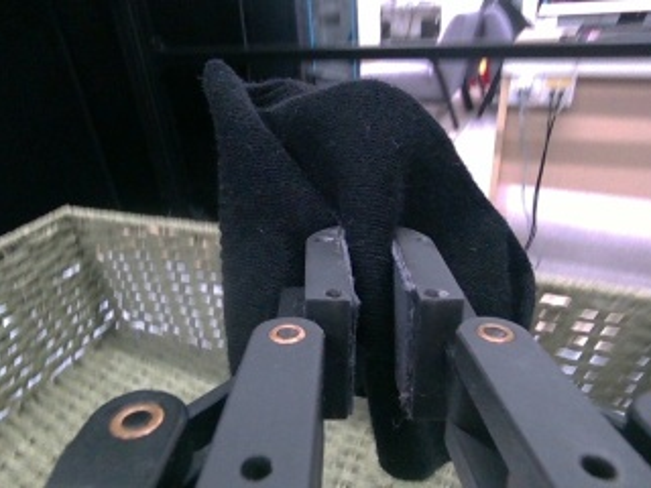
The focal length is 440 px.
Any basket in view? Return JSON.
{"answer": true}
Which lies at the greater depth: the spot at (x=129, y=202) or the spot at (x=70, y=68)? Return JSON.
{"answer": "spot at (x=129, y=202)"}
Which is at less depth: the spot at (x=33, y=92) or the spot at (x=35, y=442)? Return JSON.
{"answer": "spot at (x=35, y=442)"}
